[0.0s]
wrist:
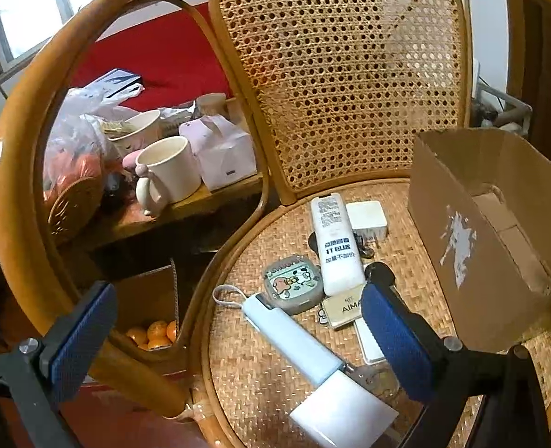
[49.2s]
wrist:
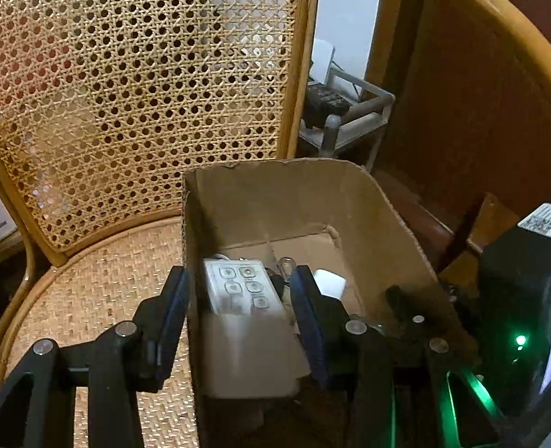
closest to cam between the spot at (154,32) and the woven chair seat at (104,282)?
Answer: It looks like the spot at (154,32) is nearer.
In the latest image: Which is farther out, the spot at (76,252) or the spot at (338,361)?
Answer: It would be the spot at (76,252).
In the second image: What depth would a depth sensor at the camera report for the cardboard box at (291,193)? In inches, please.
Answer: Roughly 10.9 inches from the viewpoint.
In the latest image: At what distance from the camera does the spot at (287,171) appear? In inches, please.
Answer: Approximately 10.1 inches.
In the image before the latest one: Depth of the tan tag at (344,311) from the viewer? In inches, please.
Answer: It's about 10.0 inches away.
